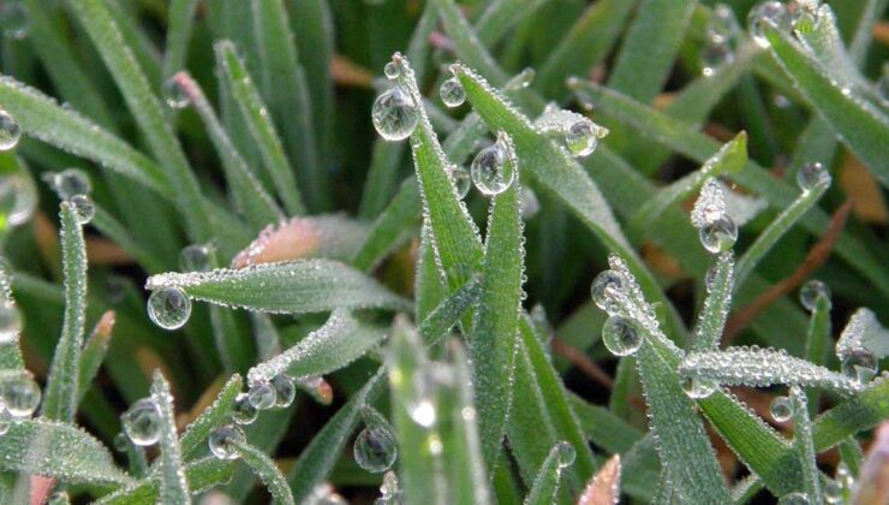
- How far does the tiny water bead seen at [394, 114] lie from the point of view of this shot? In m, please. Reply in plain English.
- About 0.075m from the camera.
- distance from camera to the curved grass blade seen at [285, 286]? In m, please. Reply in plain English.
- Somewhere near 0.077m.
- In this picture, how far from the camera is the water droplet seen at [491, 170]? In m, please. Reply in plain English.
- The camera is 0.074m from the water droplet seen at [491, 170].
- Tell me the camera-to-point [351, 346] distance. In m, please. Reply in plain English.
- The camera is 0.079m from point [351, 346].
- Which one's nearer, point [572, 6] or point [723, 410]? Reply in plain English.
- Closer: point [723, 410]
